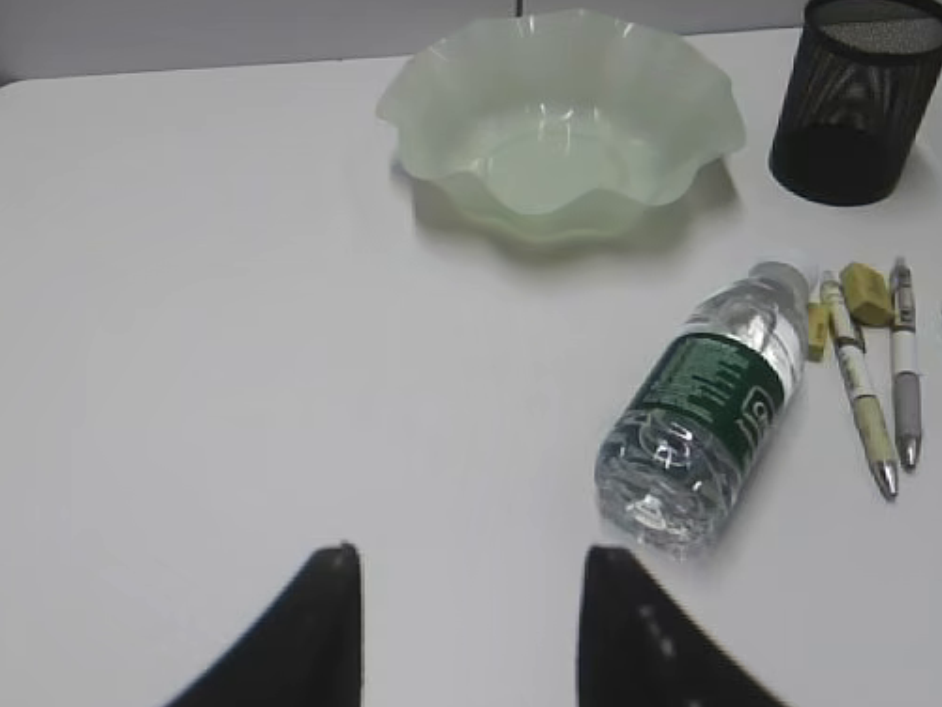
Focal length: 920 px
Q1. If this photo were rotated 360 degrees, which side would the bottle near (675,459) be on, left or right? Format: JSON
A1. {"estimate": "right"}

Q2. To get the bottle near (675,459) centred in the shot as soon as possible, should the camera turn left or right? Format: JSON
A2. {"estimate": "right"}

